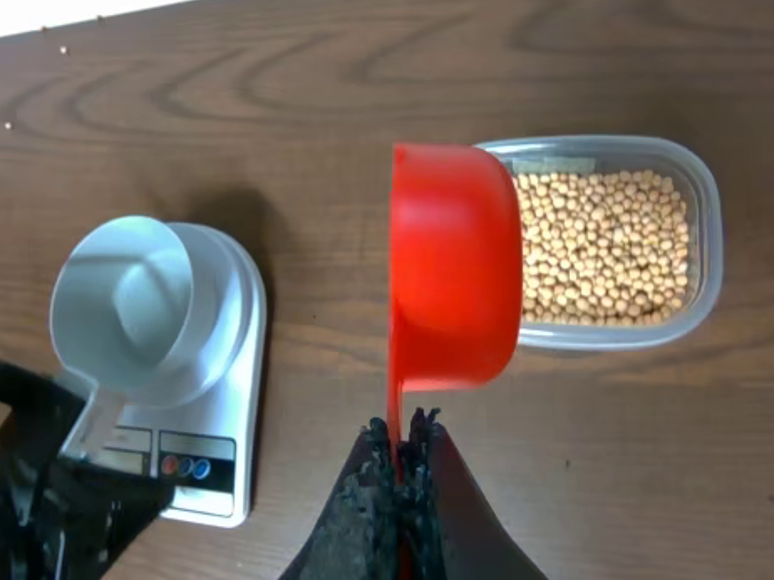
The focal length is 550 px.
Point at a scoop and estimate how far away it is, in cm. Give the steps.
Location: (453, 203)
Endpoints: (454, 388), (456, 147)
Size in the image = sqrt((456 - 454)^2 + (388 - 147)^2) = 241 px
True size: about 4.9 cm
Depth = focal length * true size / size in the image = 550 * 4.9 / 241 = 11.2 cm
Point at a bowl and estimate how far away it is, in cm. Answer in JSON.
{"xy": [557, 153], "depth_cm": 32.2}
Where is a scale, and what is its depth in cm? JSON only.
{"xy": [181, 443], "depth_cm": 40.0}
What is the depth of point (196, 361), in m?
0.39
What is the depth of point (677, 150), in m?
0.29
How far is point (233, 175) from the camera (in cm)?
46.7
